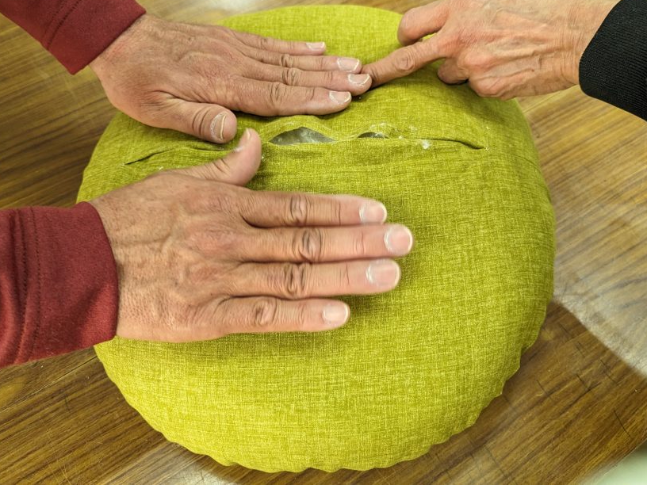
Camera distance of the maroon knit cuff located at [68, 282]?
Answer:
Roughly 52.3 centimeters.
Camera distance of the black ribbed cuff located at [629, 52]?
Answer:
Roughly 59.7 centimeters.
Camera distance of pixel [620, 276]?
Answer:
Roughly 74.2 centimeters.
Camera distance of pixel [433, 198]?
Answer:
Roughly 61.6 centimeters.
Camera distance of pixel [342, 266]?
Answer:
Roughly 54.8 centimeters.
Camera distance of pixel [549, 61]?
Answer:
Roughly 65.0 centimeters.
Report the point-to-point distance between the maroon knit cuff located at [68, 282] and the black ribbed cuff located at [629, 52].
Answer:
Roughly 40.2 centimeters.
